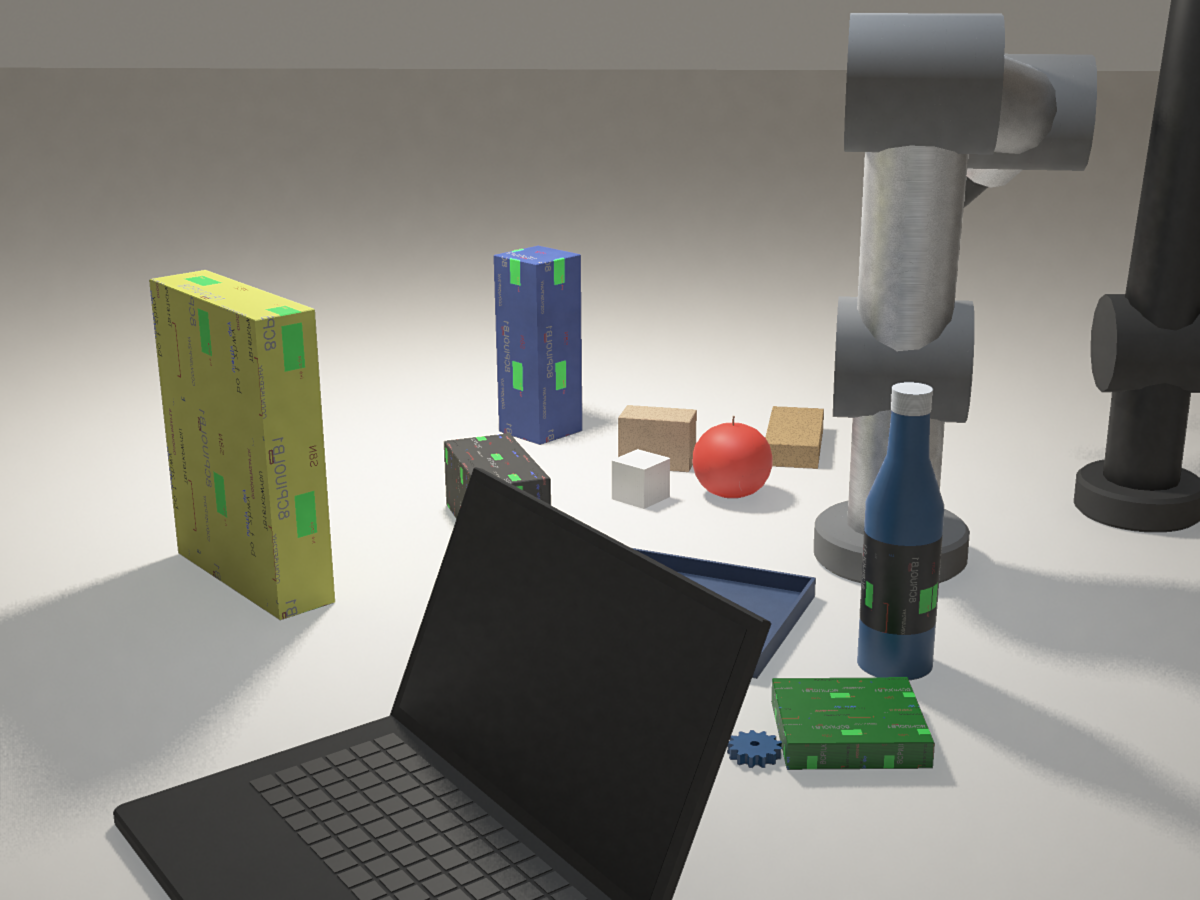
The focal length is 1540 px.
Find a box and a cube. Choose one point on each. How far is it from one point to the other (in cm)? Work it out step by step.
Box: pixel (659, 433), depth ≈ 165.1 cm
Cube: pixel (640, 478), depth ≈ 155.2 cm
Gap in the image plane ≈ 5.2 cm
Depth gap = 165.1 - 155.2 = 9.9 cm
Distance = √(gap in the image plane² + depth gap²) = √(5.2² + 9.9²) = 11.2 cm
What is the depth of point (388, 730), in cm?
112.0
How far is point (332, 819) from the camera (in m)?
1.012
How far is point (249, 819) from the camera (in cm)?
101.2
